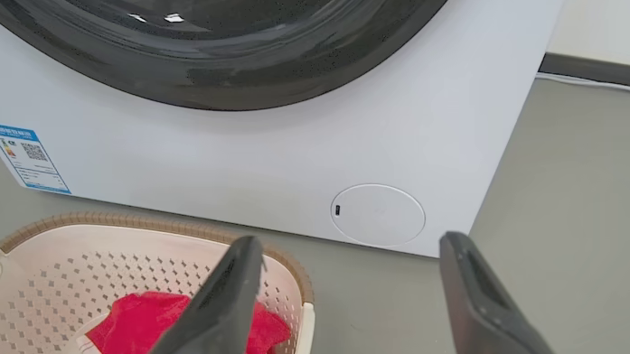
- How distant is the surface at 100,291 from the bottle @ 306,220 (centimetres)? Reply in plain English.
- The camera can't see the bottle from here.
- How far does the camera sit from the basket @ 27,316 (centimetres)? Reply in plain English.
- The depth at the basket @ 27,316 is 43.0 cm.
- From the camera, how far is the surface at 396,72 (centimetres)? Reply in plain English.
- Relative to the camera, the surface at 396,72 sits at a depth of 35.3 cm.
